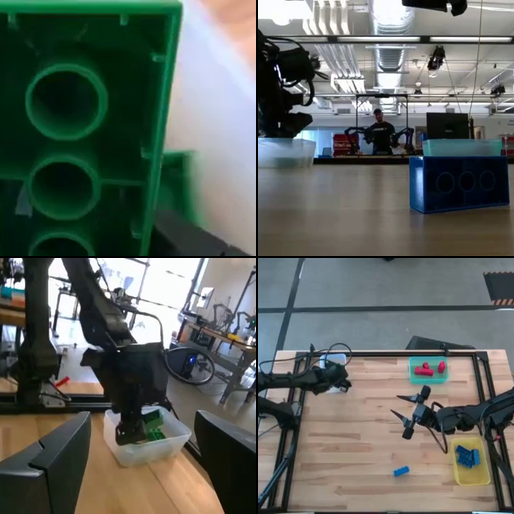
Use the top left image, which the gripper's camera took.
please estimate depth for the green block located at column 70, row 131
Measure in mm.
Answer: 73mm
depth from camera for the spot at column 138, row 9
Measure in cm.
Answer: 6.7cm
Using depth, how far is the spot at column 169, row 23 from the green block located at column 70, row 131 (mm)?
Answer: 23mm
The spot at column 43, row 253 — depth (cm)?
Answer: 8.5cm
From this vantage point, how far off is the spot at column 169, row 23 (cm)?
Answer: 6.9cm
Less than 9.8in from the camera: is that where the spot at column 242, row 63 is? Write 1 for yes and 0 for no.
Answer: 1
